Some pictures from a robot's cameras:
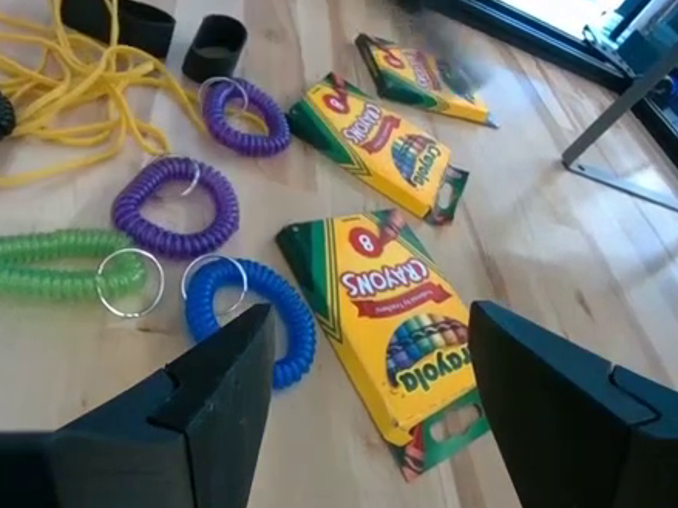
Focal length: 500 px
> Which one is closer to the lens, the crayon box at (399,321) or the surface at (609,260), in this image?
the crayon box at (399,321)
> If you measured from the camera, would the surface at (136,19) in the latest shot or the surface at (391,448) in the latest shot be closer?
the surface at (391,448) in the latest shot
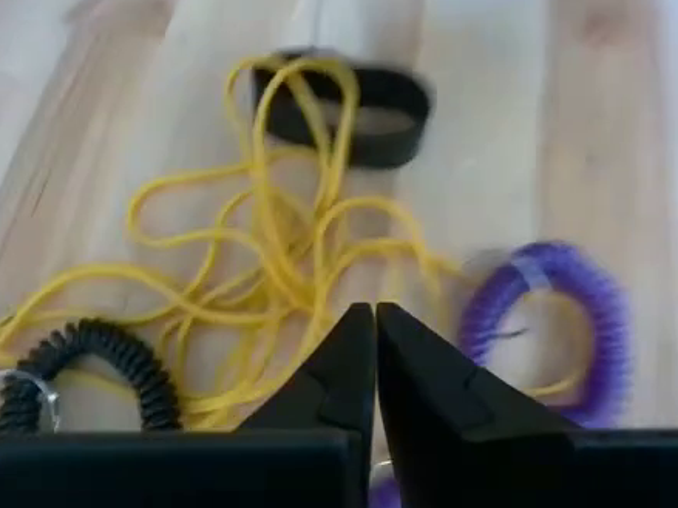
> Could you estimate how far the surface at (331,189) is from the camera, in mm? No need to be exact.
~155 mm
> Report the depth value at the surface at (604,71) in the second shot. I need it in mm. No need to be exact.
~177 mm
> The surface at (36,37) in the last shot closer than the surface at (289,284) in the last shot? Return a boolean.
false
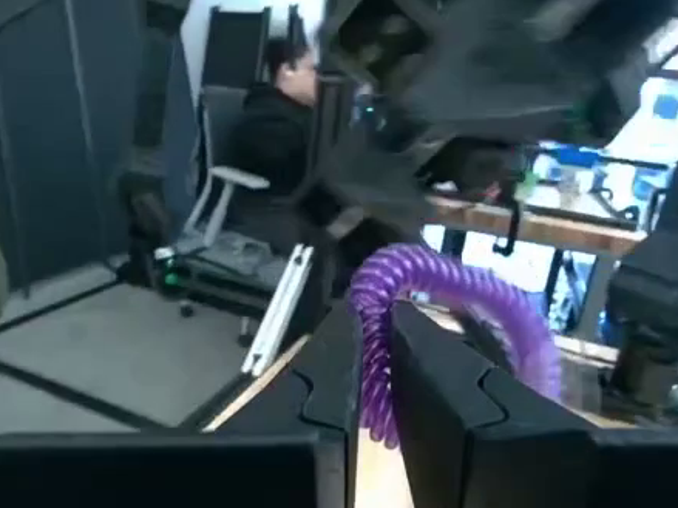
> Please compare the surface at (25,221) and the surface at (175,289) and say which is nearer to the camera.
the surface at (175,289)
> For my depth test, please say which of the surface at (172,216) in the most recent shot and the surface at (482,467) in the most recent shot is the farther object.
the surface at (172,216) in the most recent shot
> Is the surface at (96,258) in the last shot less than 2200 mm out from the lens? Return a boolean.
false
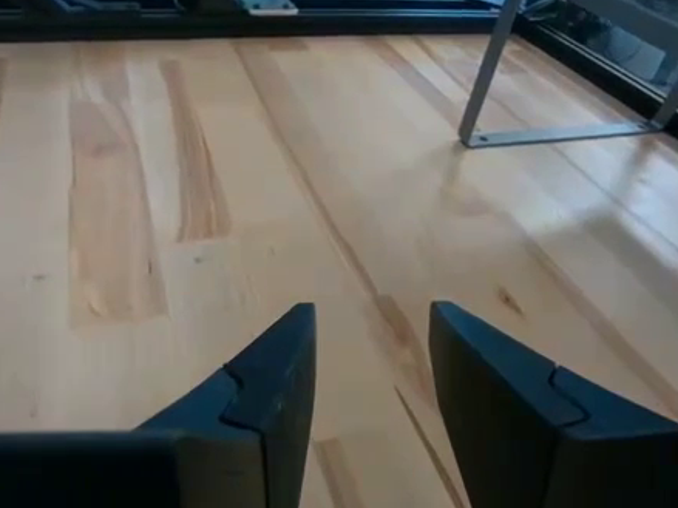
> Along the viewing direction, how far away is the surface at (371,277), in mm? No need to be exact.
~274 mm
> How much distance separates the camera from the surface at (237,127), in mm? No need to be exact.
~365 mm
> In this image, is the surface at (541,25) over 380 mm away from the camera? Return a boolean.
true
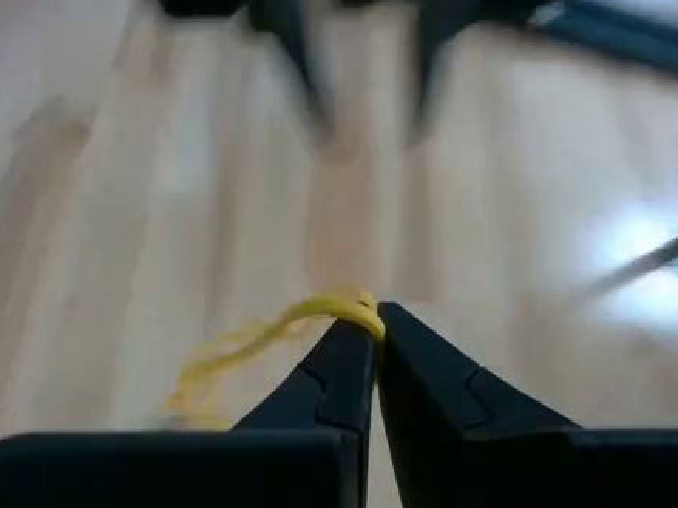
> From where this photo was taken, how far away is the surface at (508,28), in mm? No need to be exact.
~452 mm
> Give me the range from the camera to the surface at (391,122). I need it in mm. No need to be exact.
~363 mm
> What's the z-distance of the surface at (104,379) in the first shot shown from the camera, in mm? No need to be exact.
~160 mm
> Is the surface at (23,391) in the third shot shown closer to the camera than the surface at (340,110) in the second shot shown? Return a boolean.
false
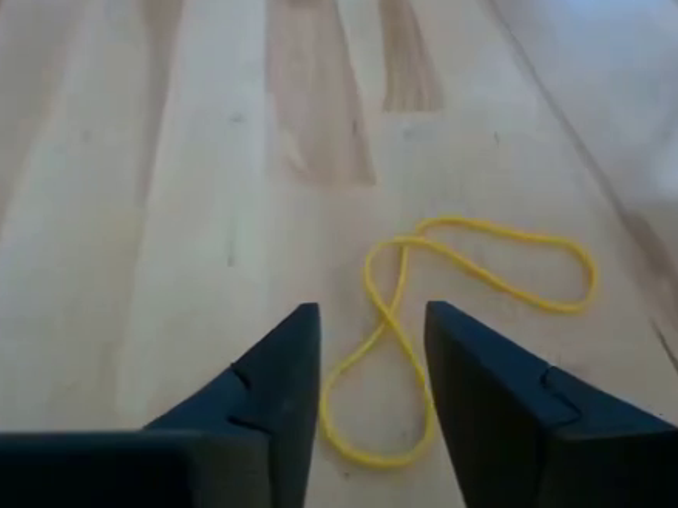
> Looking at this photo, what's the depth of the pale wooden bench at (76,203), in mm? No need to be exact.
~179 mm
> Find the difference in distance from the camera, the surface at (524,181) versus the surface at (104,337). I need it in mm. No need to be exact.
~65 mm
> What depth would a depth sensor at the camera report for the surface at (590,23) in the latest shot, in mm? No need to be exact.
~312 mm
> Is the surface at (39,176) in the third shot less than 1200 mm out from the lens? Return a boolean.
false
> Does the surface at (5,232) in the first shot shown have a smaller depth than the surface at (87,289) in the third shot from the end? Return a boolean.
true
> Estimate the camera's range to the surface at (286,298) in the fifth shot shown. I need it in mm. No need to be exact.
~282 mm
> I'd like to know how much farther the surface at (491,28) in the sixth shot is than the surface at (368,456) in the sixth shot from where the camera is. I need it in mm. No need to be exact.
~156 mm
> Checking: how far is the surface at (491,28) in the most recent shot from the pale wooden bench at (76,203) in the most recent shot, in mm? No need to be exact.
~246 mm
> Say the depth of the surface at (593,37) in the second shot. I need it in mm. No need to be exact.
~182 mm
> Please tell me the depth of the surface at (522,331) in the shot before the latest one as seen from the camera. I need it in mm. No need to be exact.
~317 mm
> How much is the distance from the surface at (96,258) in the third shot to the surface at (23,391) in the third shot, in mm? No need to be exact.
~1303 mm
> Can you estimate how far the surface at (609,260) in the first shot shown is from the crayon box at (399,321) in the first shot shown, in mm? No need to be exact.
~217 mm
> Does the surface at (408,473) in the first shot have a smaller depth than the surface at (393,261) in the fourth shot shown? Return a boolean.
true
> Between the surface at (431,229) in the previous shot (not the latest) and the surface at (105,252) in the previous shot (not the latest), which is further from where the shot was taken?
the surface at (431,229) in the previous shot (not the latest)
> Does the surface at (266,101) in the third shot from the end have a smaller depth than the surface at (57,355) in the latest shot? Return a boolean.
false
